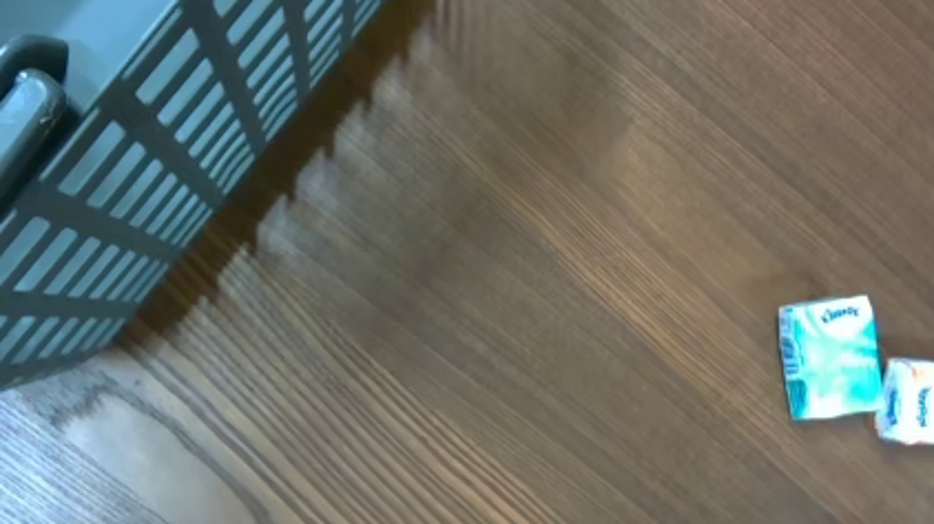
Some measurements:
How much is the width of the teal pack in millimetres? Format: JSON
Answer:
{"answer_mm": 55}
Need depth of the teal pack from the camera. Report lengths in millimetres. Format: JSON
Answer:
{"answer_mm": 438}
